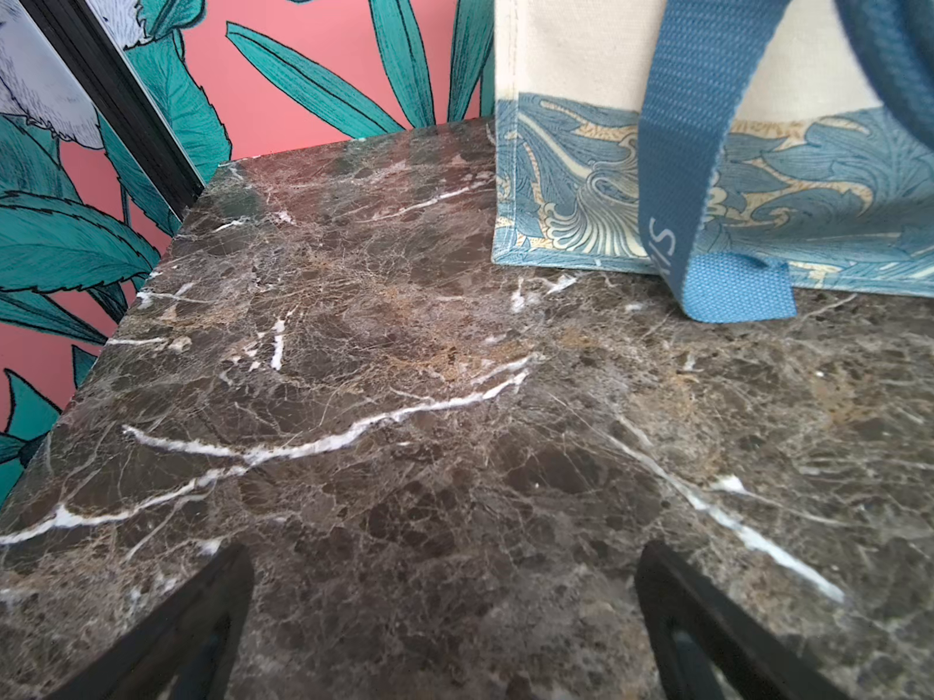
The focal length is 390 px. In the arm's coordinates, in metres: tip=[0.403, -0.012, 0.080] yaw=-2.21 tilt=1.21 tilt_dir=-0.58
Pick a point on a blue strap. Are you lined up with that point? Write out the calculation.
Blue strap: at (715, 35)
Spot straight below the gripper: (472, 614)
Error right in the picture ≈ 0.105 m
Error up in the picture ≈ 0.139 m
Picture right, in the arm's axes = (cos(yaw), sin(yaw)) = (cos(-2.21), sin(-2.21)) = (-0.597, -0.803)
Picture up, in the arm's axes = (-sin(yaw), cos(yaw)) = (0.803, -0.597)
Move = error right * picture right + error up * picture up = 0.105 * (-0.597, -0.803) + 0.139 * (0.803, -0.597) = (0.049, -0.167) m
Goal = tip + move = (0.403, -0.012) + (0.049, -0.167) = (0.452, -0.179) m
Length of the move = sqrt(0.049^2 + (-0.167)^2) = 0.174 m
Lined up (within 0.02 m)? 0.174 >= 0.02, so no
